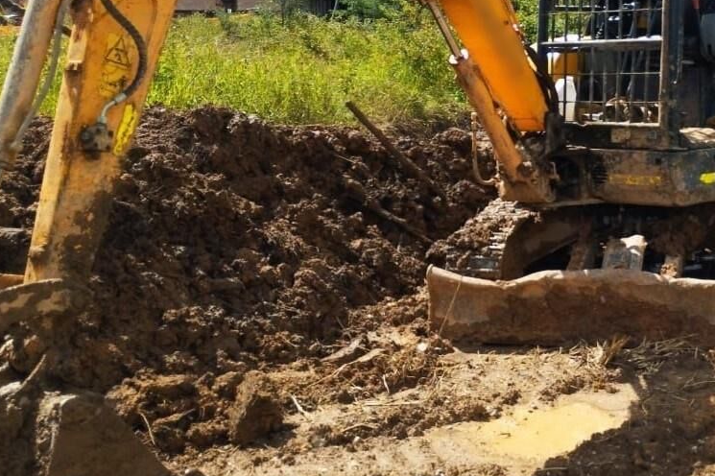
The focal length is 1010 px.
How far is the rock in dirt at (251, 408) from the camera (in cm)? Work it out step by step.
Edge pixels: (253, 371), (253, 445)
Physical span ≈ 35.2 cm
Apparent span = 445 - 371 = 74 px
Distance from the camera = focal length · physical span / apparent span = 1010 · 35.2 / 74 = 480.4 cm
